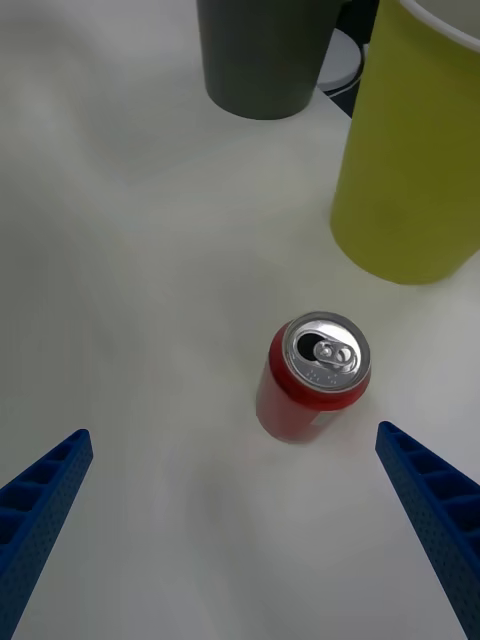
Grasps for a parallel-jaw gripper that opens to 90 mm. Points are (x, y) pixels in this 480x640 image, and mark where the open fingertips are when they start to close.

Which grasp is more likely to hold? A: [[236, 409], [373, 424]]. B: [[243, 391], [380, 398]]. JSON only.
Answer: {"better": "B", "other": "slips"}

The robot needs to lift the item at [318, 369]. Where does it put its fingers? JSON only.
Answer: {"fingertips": [[256, 338], [370, 410]]}

